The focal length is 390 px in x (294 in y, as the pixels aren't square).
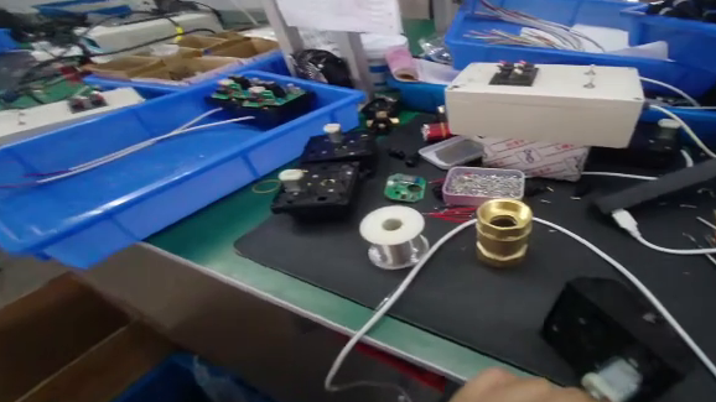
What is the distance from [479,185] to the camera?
449mm

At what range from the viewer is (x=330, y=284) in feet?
1.320

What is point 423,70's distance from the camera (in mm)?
625

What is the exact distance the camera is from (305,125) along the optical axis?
1.862 ft

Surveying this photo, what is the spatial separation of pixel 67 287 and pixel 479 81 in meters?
1.008

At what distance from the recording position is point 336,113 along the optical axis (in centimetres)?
58.8

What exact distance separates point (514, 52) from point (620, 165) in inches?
10.58

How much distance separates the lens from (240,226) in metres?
0.543

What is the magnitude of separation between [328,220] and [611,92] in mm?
362

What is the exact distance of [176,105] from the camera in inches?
27.94

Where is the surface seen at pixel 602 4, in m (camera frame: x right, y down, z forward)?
(0.498, -0.541, 0.641)

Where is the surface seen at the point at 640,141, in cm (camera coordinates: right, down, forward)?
(37.4, -10.1, 43.5)

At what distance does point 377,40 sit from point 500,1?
0.262 m

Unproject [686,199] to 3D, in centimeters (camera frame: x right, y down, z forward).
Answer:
(37.6, 0.3, 37.6)

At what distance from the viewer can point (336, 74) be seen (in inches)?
25.72

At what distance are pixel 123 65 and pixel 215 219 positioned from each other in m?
0.551

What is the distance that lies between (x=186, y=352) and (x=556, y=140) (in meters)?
0.939

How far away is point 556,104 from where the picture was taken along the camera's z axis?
34.6 centimetres
